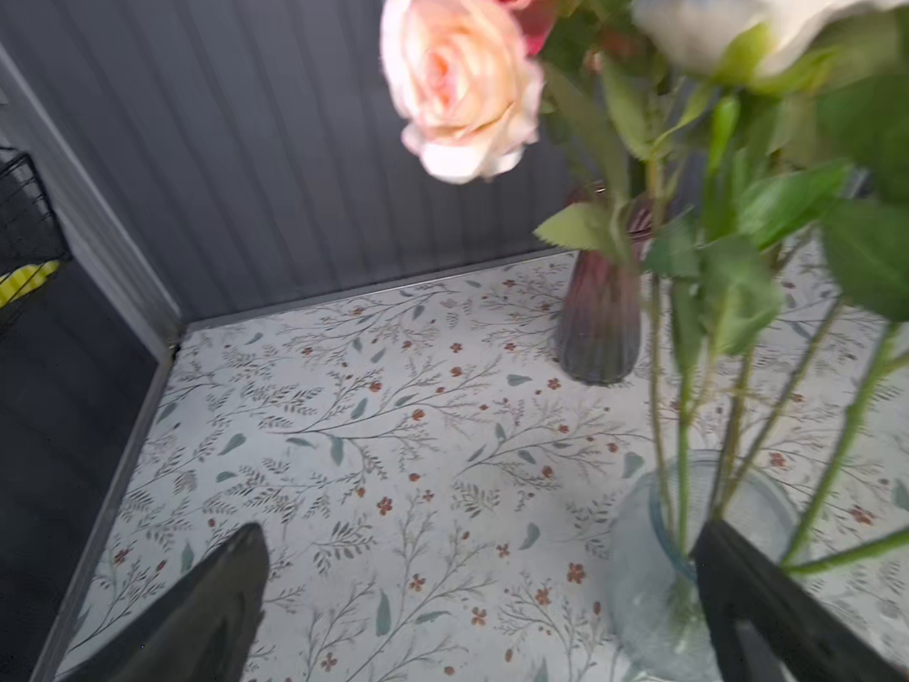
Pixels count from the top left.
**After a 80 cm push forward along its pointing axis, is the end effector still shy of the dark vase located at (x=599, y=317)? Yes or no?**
No

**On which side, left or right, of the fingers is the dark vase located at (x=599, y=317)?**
Right, I think.

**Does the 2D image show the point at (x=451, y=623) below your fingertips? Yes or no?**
Yes.

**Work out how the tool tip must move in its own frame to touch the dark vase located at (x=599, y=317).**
Move the gripper 13.4 cm right, 14.4 cm down and 35.4 cm forward.

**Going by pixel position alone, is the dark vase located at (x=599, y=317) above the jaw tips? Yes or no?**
Yes.

